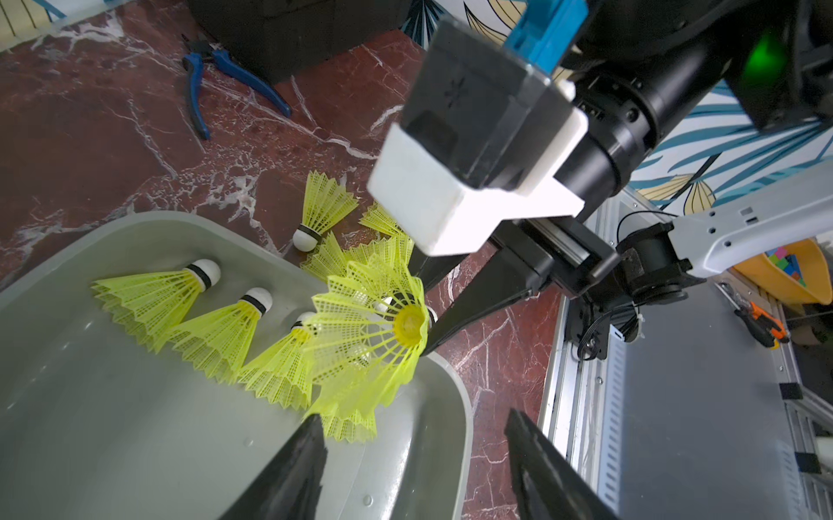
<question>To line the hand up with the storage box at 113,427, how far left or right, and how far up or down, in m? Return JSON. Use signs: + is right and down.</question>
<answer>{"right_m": -0.237, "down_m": 0.125}</answer>
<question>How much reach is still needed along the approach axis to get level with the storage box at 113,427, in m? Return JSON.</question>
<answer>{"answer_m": 0.085}</answer>
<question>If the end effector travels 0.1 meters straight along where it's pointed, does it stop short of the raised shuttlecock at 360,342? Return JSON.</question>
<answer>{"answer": false}</answer>
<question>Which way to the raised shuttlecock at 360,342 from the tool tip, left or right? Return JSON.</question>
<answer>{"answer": "left"}</answer>
